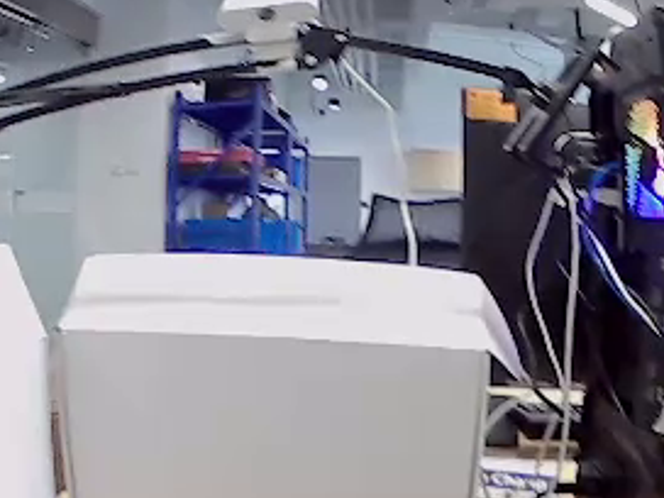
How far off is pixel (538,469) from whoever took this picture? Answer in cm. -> roughly 74.0cm
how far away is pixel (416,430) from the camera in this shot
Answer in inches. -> roughly 19.2in
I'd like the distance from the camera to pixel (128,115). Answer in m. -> roughly 4.137m
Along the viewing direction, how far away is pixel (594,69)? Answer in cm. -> roughly 57.1cm
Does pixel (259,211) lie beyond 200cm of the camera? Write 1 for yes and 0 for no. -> 1
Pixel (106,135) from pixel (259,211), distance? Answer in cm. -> roughly 115.2cm
